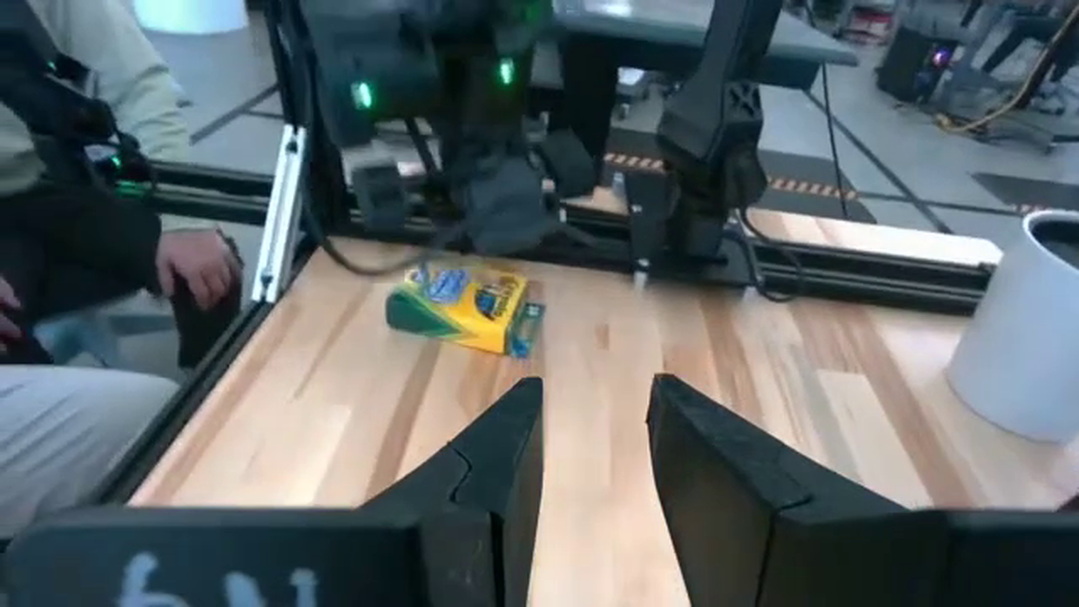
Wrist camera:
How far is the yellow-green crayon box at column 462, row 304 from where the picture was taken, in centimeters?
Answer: 43.0 centimeters.
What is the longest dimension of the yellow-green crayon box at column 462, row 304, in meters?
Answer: 0.120 meters.
